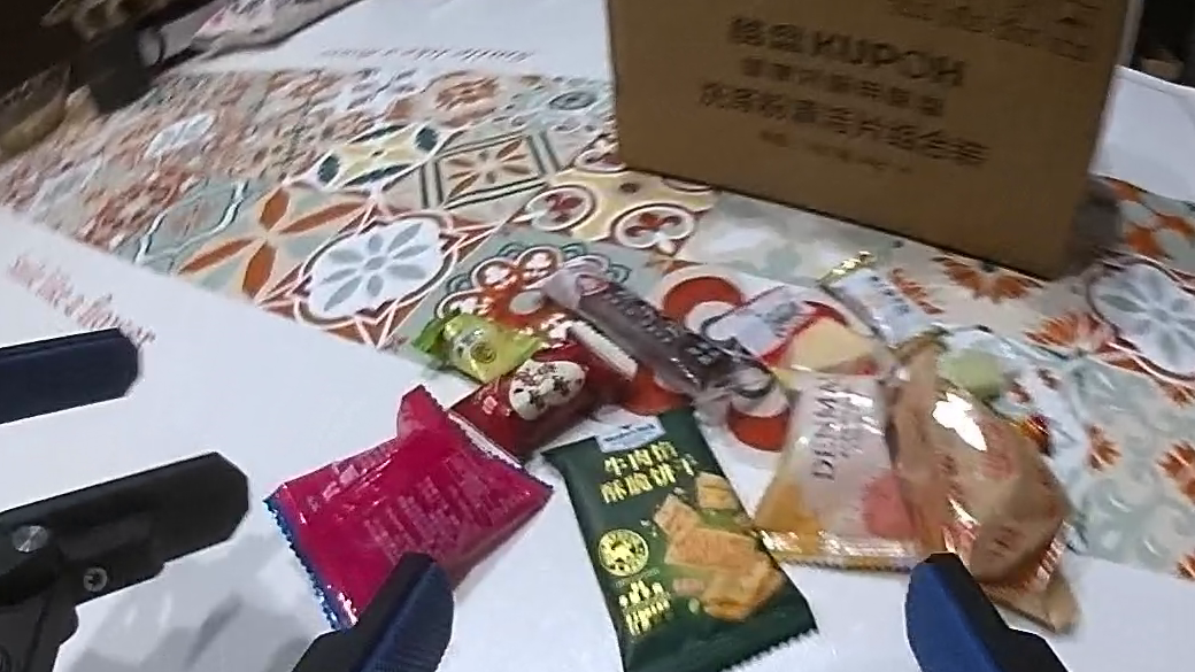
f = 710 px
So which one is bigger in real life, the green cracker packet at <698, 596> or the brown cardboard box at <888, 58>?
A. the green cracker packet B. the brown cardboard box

B.

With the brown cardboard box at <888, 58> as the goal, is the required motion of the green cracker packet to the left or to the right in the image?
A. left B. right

B.

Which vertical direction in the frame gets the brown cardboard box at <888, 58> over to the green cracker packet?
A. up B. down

B.

